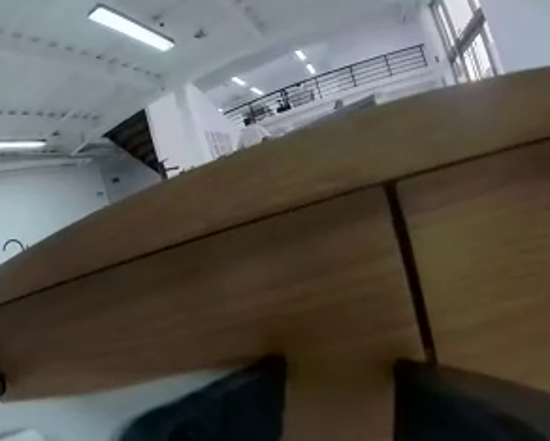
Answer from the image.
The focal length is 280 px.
Pixel (260, 36): less than 9 feet from camera? (yes/no)
No.
Pixel (317, 59) — depth (feet)?
19.6
closer one? pixel (217, 4) / pixel (270, 34)
pixel (217, 4)
Pixel (194, 130) from pixel (317, 59), distance (feet)?
11.5
need distance pixel (168, 46) to pixel (174, 130)
[feet]
6.8
